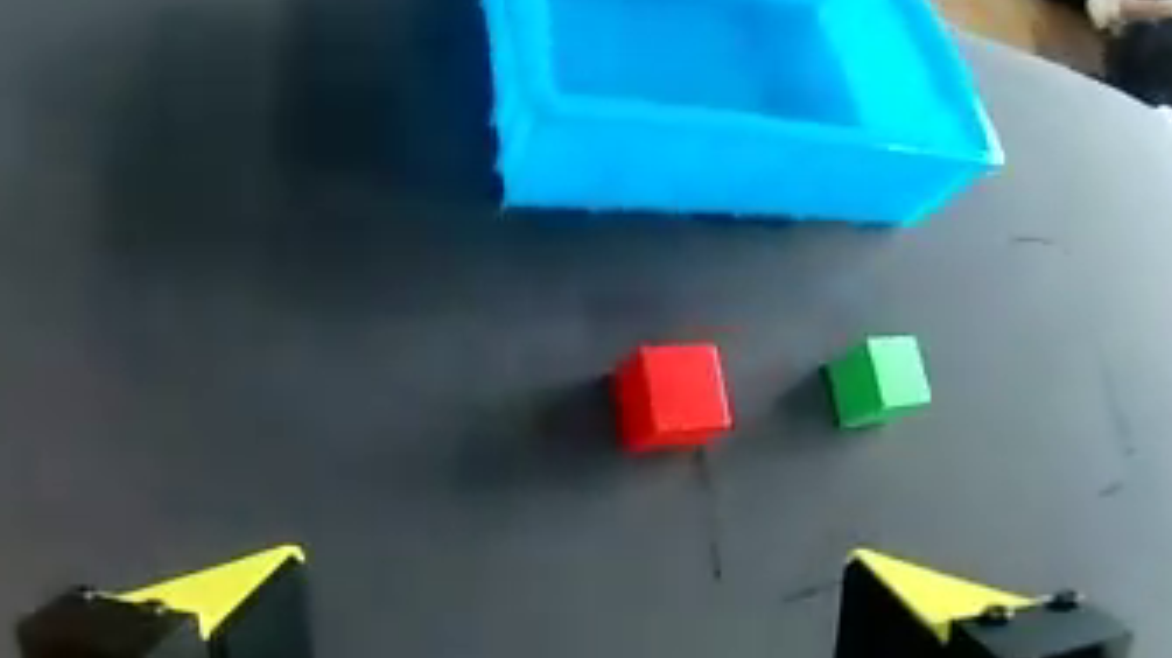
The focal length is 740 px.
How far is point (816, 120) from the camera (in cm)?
36.3
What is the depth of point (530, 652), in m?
0.220
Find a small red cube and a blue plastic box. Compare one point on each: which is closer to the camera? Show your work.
Small red cube: pixel (673, 400), depth: about 24.5 cm
Blue plastic box: pixel (715, 47), depth: about 36.3 cm
Comparison: 24.5 < 36.3
Closer to the camera: small red cube
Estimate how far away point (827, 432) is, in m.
0.288
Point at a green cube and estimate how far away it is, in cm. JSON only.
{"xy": [876, 379], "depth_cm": 27.3}
